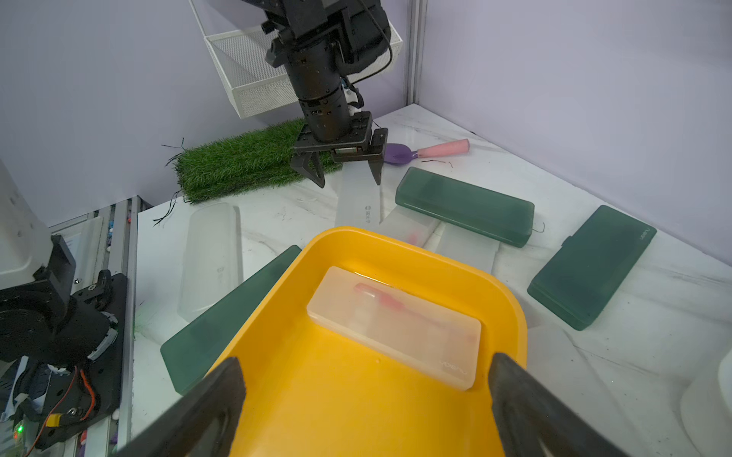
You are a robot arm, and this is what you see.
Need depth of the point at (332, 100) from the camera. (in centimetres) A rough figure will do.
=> 30 centimeters
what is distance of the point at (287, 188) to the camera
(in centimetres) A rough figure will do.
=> 52 centimeters
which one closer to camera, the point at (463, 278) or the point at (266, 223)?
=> the point at (463, 278)
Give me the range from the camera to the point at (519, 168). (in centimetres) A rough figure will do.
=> 50 centimeters
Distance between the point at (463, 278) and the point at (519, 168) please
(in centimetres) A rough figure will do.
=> 33 centimeters
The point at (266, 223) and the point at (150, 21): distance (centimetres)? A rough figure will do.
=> 35 centimeters
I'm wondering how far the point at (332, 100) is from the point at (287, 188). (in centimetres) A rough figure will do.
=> 25 centimeters
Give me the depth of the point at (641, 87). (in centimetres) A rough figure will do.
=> 37 centimeters
